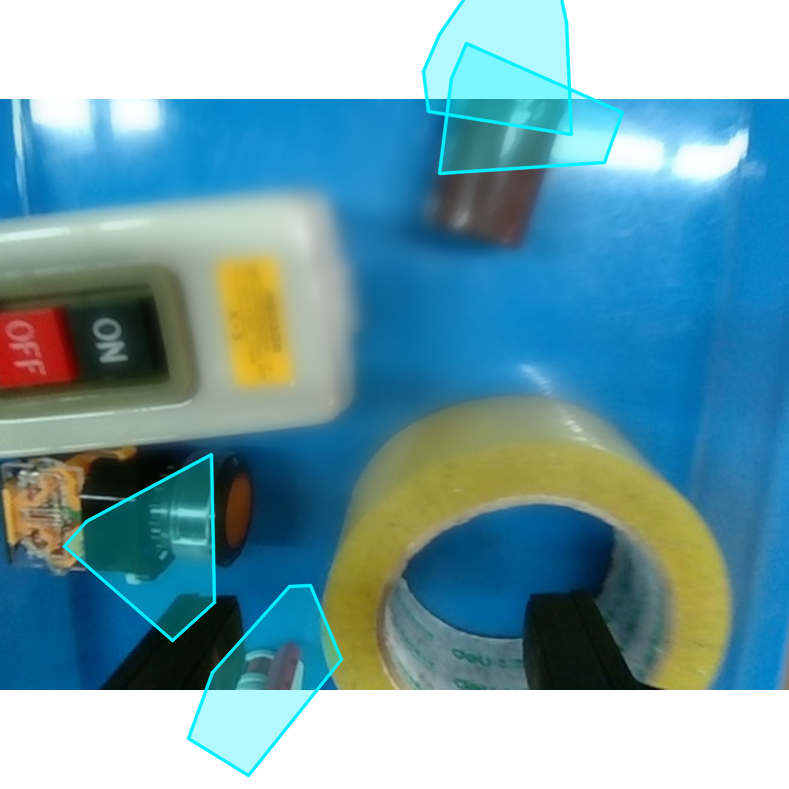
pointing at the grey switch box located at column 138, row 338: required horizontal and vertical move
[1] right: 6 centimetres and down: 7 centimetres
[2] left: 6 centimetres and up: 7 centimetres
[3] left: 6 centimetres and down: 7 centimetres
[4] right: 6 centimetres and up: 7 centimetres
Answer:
[2] left: 6 centimetres and up: 7 centimetres
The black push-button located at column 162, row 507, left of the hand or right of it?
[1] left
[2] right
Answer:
[1] left
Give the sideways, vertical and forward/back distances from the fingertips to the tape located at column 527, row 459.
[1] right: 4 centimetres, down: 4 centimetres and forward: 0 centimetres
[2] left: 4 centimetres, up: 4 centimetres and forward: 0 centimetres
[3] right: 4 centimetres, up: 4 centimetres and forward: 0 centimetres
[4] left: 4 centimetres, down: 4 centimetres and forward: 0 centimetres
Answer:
[3] right: 4 centimetres, up: 4 centimetres and forward: 0 centimetres
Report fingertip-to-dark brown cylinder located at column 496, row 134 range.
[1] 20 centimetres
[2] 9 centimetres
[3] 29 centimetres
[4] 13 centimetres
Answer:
[4] 13 centimetres
